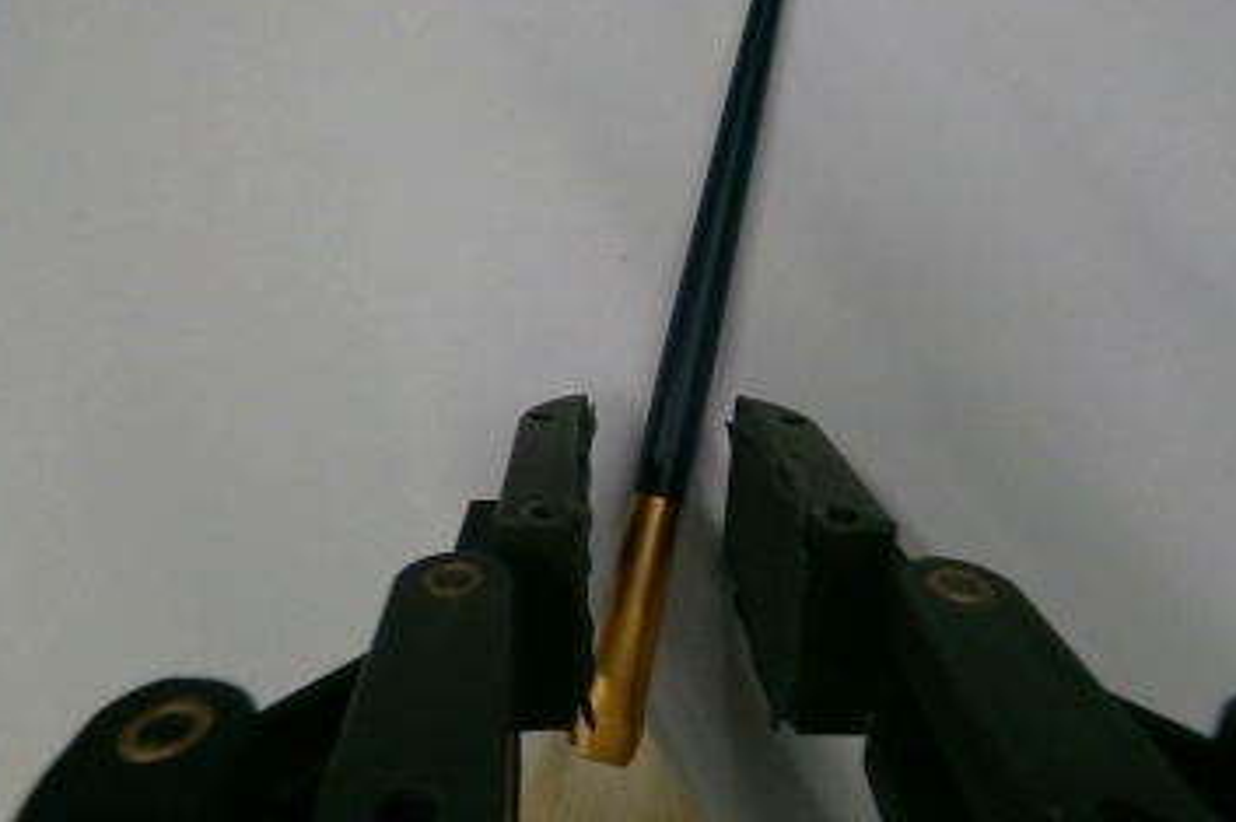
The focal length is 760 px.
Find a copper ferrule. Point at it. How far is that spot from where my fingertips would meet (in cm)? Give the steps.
Where the fingertips would meet: at (644, 447), depth ≈ 11.2 cm
Copper ferrule: at (607, 743), depth ≈ 10.1 cm
Ahead = object depth − fingertip depth = 10.1 − 11.2 = -1.1 cm
Right of the fingertips ≈ -0.6 cm
Down from the fingertips ≈ 3.9 cm
Straight-line distance = √(ahead² + right² + down²) = √((-1.1)² + (-0.6)² + 3.9²) = 4.1 cm
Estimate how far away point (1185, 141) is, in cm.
12.2
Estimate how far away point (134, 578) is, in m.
0.124
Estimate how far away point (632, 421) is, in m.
0.120
